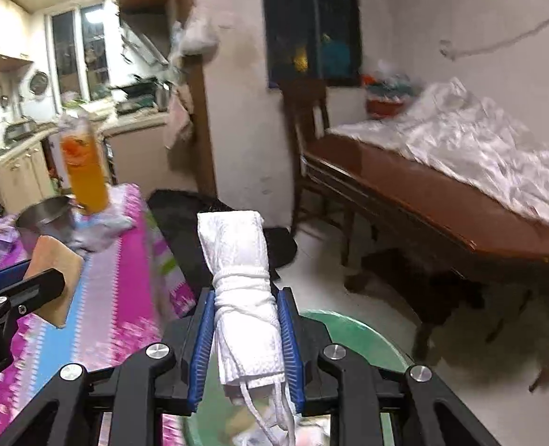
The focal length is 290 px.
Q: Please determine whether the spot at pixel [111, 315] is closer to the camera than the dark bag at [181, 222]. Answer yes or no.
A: Yes
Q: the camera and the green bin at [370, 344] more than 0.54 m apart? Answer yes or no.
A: No
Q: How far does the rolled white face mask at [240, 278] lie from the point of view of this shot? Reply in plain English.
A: I'd estimate 0.12 m.
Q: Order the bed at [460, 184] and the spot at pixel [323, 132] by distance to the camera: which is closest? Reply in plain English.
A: It's the bed at [460, 184].
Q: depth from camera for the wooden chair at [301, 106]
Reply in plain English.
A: 1.55 m or so.
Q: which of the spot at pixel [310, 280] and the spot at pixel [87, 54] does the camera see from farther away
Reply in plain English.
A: The spot at pixel [87, 54], I'd say.
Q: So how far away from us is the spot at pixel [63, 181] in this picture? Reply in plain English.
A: It's about 2.54 m away.
